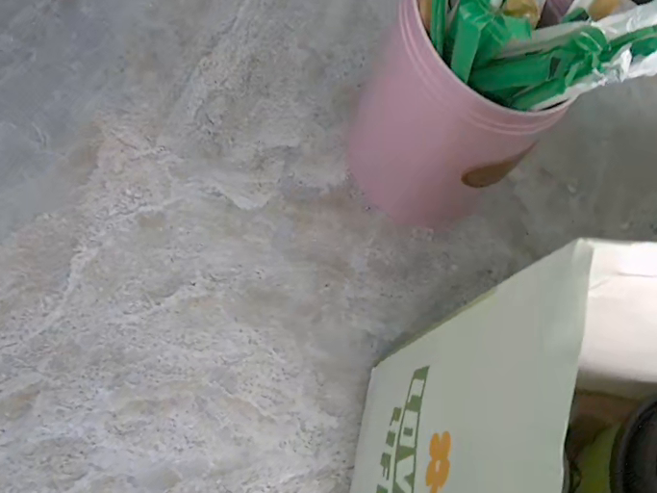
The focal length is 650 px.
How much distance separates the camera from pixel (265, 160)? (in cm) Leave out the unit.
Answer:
45.4
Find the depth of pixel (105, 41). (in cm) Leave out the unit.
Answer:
46.1
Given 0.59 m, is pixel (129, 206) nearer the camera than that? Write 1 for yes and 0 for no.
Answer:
1
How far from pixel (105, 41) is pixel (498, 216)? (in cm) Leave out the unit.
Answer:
26.6
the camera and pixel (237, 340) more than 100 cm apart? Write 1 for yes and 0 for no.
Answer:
0
